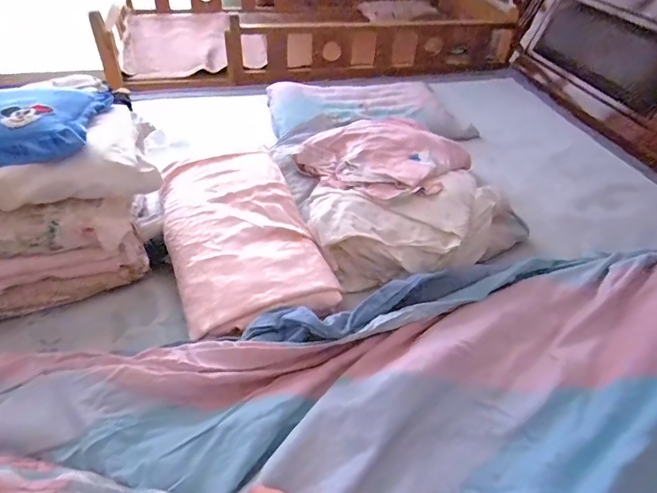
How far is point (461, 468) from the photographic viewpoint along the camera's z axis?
2.140ft

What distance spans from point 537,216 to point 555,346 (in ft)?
2.58

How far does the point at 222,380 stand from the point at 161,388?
0.09 m

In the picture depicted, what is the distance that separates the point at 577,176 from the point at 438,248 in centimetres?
75.6

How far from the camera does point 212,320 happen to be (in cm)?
75.5

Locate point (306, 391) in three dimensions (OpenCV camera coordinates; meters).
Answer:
(-0.037, 0.246, 0.733)

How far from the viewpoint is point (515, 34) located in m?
2.10

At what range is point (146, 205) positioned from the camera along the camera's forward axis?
3.440 feet

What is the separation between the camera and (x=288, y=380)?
0.72 metres

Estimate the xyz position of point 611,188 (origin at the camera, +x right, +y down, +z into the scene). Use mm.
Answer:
(856, -174, 1307)

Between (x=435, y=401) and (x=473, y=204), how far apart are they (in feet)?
1.41

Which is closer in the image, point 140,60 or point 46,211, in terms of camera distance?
point 46,211

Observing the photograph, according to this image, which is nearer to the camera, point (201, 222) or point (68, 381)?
point (68, 381)

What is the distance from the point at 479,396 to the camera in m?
0.74

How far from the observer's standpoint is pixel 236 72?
71.35 inches

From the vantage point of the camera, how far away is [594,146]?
1.43 m

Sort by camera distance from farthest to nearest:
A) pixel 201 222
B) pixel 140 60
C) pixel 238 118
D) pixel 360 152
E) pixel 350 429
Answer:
pixel 140 60 > pixel 238 118 > pixel 360 152 > pixel 201 222 > pixel 350 429

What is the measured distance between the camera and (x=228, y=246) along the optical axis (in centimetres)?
85.7

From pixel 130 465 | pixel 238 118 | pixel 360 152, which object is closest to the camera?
pixel 130 465

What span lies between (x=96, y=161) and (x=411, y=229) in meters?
0.58

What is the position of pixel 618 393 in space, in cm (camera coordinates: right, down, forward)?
(47.8, 24.3, 71.3)

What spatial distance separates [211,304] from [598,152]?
1350 mm

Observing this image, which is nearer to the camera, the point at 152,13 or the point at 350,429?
the point at 350,429
